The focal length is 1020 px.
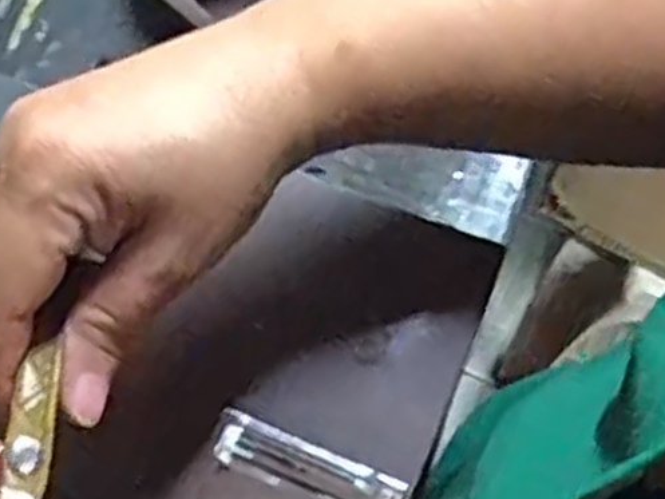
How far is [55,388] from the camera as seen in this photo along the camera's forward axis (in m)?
0.25

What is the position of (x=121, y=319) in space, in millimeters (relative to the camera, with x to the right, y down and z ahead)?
(-53, 17, 253)

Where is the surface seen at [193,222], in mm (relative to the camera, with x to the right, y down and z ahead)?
(-34, -7, 247)

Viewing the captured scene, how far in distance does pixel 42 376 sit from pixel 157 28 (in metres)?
0.28

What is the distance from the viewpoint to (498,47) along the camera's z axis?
0.27 m

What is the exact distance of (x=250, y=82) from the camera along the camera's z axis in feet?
0.83

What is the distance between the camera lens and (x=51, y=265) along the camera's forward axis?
0.24 metres

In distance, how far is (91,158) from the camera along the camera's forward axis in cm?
23.2

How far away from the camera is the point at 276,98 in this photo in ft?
0.83

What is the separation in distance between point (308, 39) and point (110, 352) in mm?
95

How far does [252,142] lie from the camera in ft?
0.82

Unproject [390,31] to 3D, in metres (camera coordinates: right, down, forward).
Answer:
(0.015, -0.057, 0.266)

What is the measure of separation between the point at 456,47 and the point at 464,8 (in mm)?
11

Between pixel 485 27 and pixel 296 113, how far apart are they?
2.21 inches

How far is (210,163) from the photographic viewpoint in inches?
9.59

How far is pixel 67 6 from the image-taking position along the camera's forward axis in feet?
1.65
